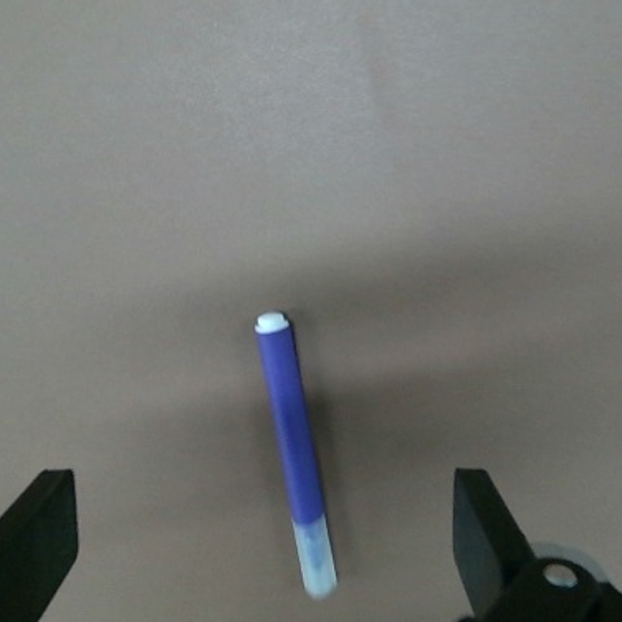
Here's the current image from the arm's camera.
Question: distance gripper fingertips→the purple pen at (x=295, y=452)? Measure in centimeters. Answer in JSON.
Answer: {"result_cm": 12.8}

